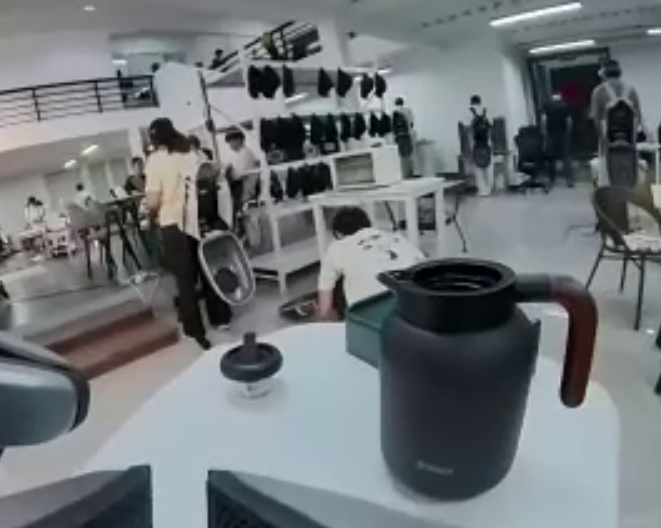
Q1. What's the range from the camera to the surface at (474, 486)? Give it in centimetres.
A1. 32 cm

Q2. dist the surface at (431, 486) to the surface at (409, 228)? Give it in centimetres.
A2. 223 cm

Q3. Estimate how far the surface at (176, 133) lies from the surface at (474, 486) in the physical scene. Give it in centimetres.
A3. 241 cm

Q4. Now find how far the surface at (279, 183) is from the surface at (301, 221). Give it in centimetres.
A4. 60 cm

